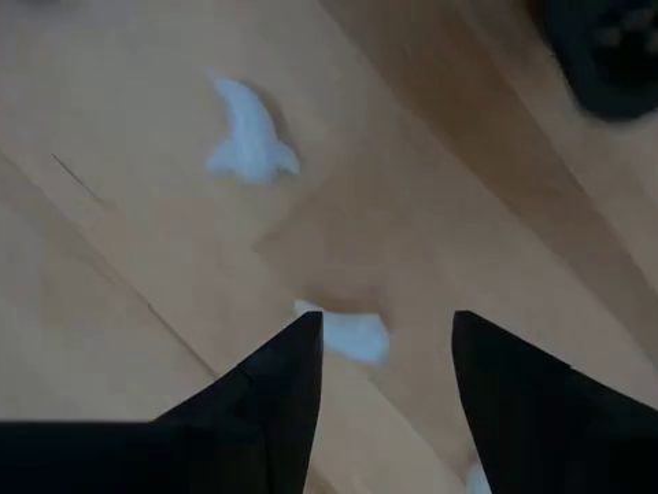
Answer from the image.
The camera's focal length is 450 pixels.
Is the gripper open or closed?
It is open.

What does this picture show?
Two black gripper fingers are over a wooden surface with small whitish objects on it, one of them shaped like a dolphin or whale, and part of a dark object shows at the top right.

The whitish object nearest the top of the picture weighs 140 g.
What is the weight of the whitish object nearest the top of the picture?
140 g

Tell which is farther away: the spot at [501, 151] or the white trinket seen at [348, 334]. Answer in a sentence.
Comparing how far the spot at [501, 151] and the white trinket seen at [348, 334] are from the camera, the farther is the white trinket seen at [348, 334].

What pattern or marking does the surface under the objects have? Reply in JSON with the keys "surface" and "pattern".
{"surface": "wood", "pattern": "diagonal planks in lighter and darker brown with thin dark seams"}

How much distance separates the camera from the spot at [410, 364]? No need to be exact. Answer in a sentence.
From the viewpoint of this photo, the spot at [410, 364] is 15 cm away.

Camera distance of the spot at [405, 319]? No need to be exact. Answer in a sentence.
From the lens, the spot at [405, 319] is about 14 cm away.

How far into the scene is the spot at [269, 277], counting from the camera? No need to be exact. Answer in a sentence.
From the lens, the spot at [269, 277] is about 15 cm away.

